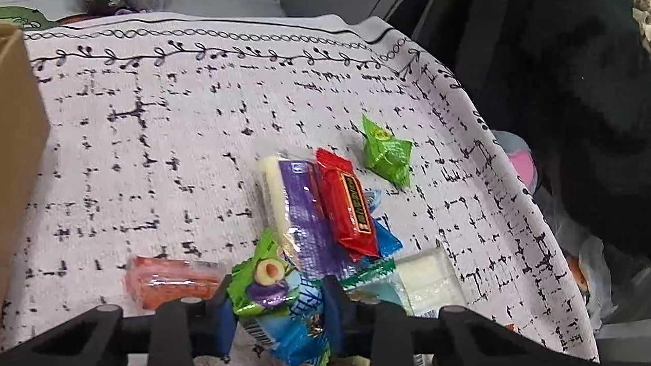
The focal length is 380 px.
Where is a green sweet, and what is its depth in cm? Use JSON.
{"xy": [386, 151], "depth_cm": 27.8}
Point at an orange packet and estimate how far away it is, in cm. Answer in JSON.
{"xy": [172, 282], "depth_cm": 18.0}
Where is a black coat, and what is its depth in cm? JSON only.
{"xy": [594, 107], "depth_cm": 26.5}
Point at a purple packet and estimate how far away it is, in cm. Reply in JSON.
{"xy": [301, 210], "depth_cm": 22.2}
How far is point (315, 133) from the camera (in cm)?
29.1
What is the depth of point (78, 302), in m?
0.176
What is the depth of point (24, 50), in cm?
14.1
